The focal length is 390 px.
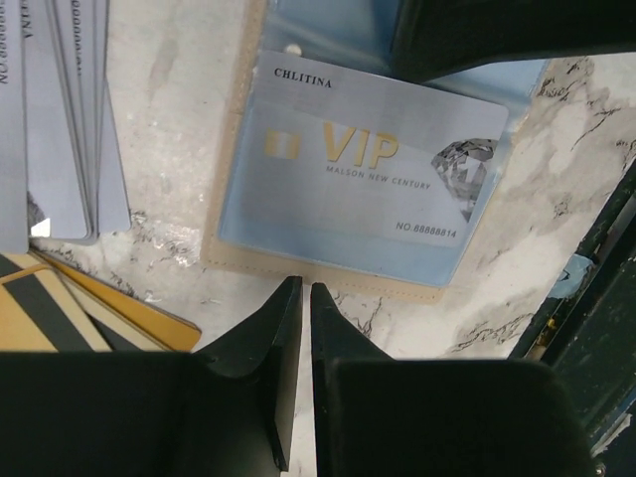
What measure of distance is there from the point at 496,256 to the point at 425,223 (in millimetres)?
43

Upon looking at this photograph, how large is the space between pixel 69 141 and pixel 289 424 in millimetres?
112

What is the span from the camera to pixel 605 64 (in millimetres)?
140

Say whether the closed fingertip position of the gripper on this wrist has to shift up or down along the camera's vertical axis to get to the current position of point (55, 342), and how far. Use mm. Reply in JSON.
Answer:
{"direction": "down", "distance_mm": 21}

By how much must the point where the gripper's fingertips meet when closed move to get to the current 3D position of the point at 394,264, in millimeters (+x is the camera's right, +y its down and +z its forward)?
(36, -10, 10)

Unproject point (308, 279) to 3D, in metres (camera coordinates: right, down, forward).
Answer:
(-0.005, 0.015, 0.162)

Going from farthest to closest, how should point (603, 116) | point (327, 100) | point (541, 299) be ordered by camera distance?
1. point (541, 299)
2. point (603, 116)
3. point (327, 100)

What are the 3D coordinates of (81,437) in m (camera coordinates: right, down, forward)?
(-0.018, 0.015, 0.029)

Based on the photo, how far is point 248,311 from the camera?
0.544 feet

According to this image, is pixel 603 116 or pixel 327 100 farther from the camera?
pixel 603 116

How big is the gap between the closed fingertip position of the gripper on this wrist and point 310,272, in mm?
13

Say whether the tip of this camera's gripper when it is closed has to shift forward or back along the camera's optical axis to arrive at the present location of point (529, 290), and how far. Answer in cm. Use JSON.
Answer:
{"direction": "forward", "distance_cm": 3.2}

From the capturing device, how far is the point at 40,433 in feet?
0.10

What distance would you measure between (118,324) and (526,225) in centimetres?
17.4

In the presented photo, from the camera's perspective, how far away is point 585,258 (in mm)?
194

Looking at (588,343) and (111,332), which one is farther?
(588,343)

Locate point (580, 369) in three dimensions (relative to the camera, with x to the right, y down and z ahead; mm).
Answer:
(144, 70, 213)

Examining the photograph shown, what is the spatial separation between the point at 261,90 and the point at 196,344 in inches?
4.28

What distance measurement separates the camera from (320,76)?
12.4 centimetres

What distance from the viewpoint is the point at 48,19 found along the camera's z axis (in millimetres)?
109

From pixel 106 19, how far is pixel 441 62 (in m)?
0.10

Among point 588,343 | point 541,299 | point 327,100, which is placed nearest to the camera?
point 327,100

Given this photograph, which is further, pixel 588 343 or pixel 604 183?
pixel 588 343

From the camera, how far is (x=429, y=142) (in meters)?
0.14

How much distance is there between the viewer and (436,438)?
29mm

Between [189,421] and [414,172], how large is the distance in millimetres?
121

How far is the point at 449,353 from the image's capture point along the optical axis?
192 millimetres
